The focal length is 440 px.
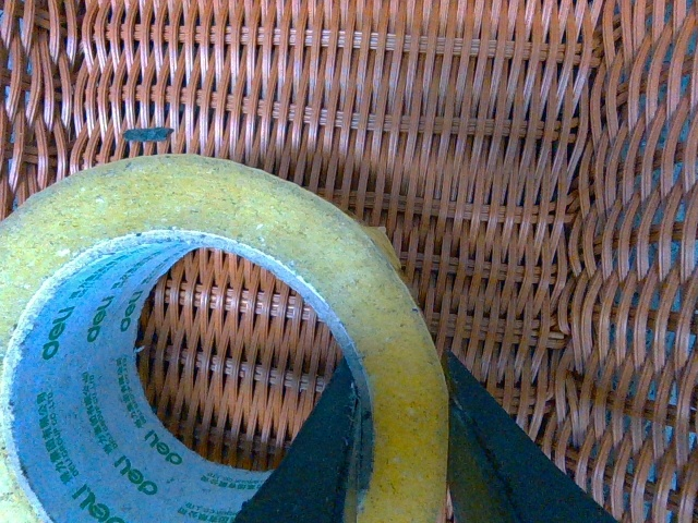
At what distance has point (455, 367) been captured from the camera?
0.090 metres

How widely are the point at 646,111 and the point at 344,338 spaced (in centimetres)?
11.0

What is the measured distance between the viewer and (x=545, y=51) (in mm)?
135

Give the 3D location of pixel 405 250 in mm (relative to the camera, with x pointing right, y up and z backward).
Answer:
(18, 5, -141)

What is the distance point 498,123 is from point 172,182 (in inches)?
3.95

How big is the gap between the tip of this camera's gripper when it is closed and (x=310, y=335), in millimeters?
46

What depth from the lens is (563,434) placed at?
0.130 m

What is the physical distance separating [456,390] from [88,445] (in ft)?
0.305

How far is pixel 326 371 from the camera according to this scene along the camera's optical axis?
5.55 inches

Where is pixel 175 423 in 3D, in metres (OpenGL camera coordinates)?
(-0.058, -0.053, -0.145)

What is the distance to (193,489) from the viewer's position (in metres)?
0.122

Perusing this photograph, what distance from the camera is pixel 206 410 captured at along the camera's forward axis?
14.4 cm

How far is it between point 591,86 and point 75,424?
0.175m

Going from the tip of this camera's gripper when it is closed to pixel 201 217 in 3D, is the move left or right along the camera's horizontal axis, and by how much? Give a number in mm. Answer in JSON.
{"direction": "left", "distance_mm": 37}

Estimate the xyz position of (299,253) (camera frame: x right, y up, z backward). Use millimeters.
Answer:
(-10, 3, -84)

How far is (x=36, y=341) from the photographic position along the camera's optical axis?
0.092 m

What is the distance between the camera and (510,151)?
0.447 ft

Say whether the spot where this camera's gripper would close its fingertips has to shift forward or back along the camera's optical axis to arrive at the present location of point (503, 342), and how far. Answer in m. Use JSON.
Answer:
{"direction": "forward", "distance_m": 0.036}

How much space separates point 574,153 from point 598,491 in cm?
10.0

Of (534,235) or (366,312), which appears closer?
(366,312)

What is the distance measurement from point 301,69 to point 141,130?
0.057m

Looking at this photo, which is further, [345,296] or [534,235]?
[534,235]

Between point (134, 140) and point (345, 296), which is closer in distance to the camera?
point (345, 296)

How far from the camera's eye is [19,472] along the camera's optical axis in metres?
0.091

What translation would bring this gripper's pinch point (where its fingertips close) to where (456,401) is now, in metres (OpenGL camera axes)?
(0.012, -0.003, 0.019)
